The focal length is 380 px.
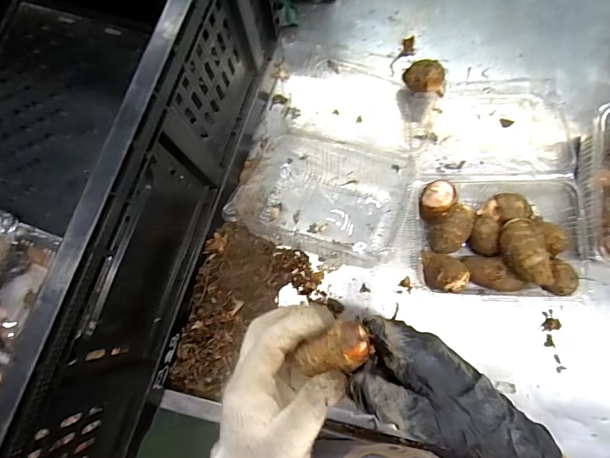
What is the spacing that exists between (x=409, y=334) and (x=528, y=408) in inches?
10.45

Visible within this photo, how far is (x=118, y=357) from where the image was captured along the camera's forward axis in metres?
0.33

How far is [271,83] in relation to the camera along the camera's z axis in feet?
1.58

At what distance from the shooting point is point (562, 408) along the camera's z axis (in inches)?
16.46

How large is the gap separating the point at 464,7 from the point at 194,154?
1.312 feet

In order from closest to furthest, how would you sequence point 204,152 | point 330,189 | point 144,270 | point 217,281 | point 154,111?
1. point 154,111
2. point 144,270
3. point 204,152
4. point 217,281
5. point 330,189

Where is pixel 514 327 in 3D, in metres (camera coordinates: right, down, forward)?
(0.237, 0.112, 0.433)

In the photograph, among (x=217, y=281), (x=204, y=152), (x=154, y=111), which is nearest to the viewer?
(x=154, y=111)

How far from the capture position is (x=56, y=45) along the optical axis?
504 millimetres

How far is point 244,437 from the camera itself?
23.8 cm

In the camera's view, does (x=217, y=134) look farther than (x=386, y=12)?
No

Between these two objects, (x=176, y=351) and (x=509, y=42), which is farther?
(x=509, y=42)

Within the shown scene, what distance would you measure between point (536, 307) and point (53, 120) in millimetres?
636

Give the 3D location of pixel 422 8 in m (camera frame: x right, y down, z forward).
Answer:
(0.152, -0.283, 0.492)

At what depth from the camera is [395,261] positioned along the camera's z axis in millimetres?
449

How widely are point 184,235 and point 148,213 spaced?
0.09 metres

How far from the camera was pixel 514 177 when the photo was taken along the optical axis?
1.347 feet

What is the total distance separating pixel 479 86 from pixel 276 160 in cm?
26.6

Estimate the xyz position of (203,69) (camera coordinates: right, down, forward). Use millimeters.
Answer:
(-87, -137, 329)

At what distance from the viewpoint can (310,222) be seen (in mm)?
457

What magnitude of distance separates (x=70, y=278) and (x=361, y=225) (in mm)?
311

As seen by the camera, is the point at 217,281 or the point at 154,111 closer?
the point at 154,111

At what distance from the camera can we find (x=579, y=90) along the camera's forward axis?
18.51 inches
